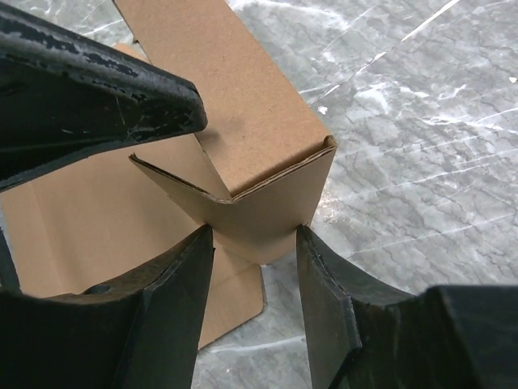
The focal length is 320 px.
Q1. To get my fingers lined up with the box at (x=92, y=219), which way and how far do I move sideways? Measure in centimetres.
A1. left by 12.4 cm

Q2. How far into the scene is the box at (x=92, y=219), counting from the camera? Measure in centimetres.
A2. 23.6 cm

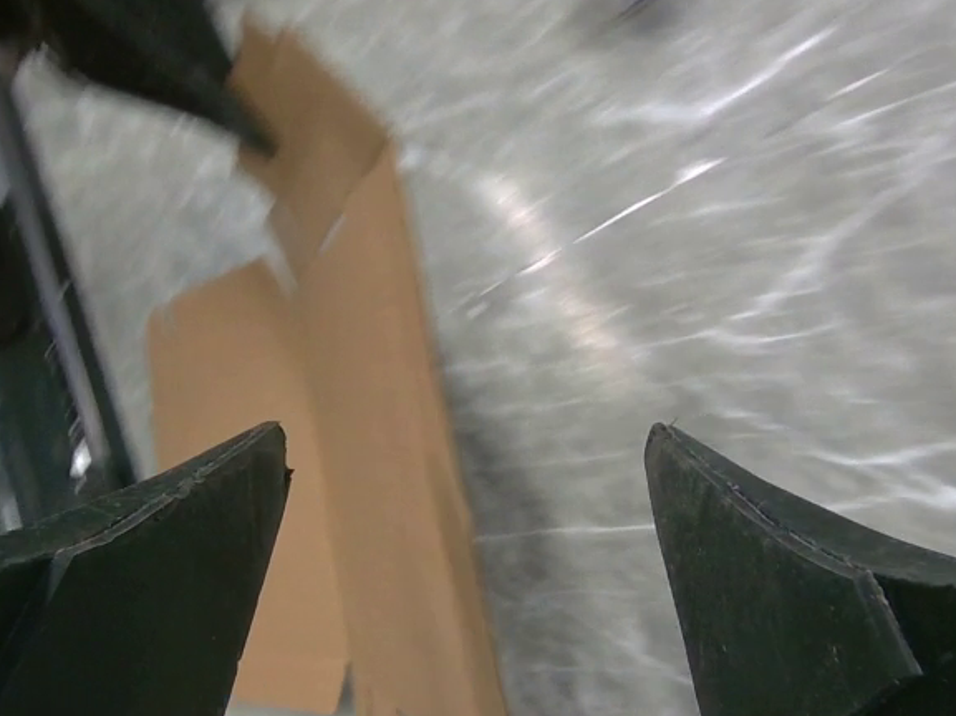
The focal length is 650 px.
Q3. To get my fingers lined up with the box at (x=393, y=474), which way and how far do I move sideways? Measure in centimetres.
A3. left by 2.7 cm

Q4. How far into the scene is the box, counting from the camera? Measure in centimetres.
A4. 21.9 cm

